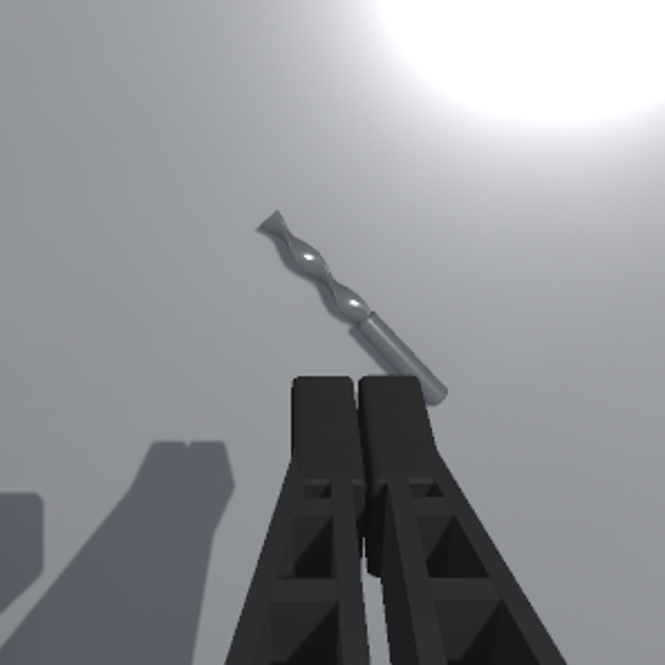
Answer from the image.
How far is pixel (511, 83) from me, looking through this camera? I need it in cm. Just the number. 20.7
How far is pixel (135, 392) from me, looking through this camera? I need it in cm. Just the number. 22.8
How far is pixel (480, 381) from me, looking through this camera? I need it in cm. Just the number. 22.9
